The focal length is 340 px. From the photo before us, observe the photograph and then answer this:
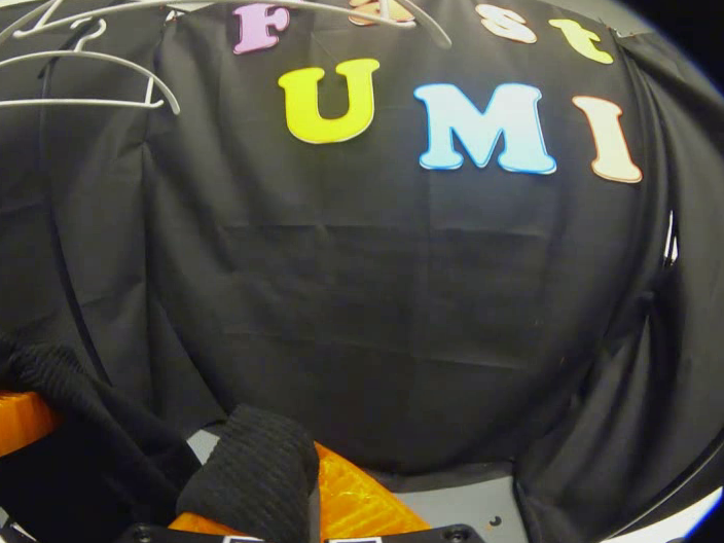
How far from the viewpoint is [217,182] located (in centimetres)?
89.7

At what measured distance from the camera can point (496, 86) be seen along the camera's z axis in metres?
0.704

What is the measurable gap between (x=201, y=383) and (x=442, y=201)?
3.149ft

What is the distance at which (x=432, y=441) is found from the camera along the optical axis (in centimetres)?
86.8

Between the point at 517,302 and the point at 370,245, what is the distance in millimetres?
414

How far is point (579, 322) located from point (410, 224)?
54.5 cm

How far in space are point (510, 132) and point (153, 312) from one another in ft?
4.006

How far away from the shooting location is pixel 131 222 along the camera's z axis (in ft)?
2.811

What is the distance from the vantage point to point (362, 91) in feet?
2.604

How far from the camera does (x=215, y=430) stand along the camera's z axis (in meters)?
0.868

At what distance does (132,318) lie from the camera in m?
0.817

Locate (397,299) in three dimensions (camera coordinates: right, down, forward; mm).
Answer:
(92, 80, 840)

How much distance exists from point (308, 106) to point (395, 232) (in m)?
0.483

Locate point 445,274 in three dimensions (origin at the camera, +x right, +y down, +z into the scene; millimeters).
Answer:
(211, 4, 809)

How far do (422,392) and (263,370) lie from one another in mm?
471

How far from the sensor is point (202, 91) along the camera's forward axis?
2.764ft

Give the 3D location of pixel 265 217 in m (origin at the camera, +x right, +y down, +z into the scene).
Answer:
(-0.265, -0.178, 0.892)

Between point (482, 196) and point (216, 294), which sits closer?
point (482, 196)

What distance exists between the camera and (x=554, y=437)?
80.9cm
